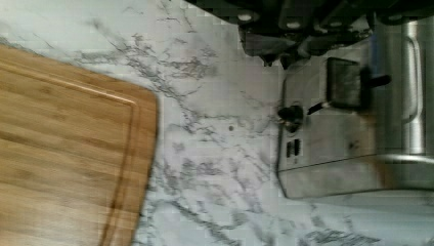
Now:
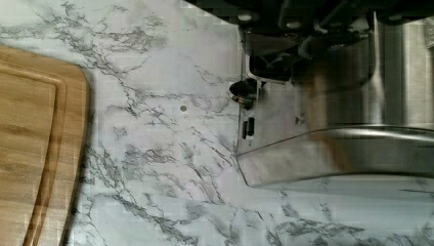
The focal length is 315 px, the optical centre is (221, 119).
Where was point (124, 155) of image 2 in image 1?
[181, 167]
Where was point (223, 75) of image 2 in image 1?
[264, 100]
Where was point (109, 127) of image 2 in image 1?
[169, 142]
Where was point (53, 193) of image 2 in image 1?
[126, 198]
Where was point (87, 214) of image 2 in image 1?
[149, 217]
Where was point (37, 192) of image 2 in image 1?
[113, 196]
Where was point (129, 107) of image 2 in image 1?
[186, 125]
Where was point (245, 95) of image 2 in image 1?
[292, 120]
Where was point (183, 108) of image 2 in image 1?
[231, 128]
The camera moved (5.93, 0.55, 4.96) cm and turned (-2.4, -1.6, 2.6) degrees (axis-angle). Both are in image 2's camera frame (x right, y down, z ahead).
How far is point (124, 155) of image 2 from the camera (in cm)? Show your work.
Same point in image 1: (181, 167)
Lens distortion: small
With the camera's turn undone = (181, 167) rotated by (2.4, 1.6, -2.6) degrees = (192, 155)
Disparity in x = 192 − 124 = 68 px
Pixels from centre = 192 − 221 = -29 px
Depth = (focal length × move right − pixels from centre × move ahead) / disparity = (315 × 5.93 − (-29) × 4.96) / 68 = (1867.95 − (-143.84)) / 68 = 2011.79 / 68 = 29.6 cm
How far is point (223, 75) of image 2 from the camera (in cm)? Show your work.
Same point in image 1: (264, 100)
Lens distortion: small
With the camera's turn undone = (264, 100) rotated by (2.4, 1.6, -2.6) degrees = (272, 84)
Disparity in x = 272 − 223 = 49 px
Pixels from centre = 272 − 221 = 51 px
Depth = (focal length × move right − pixels from centre × move ahead) / disparity = (315 × 5.93 − 51 × 4.96) / 49 = (1867.95 − 252.96) / 49 = 1614.99 / 49 = 33.0 cm
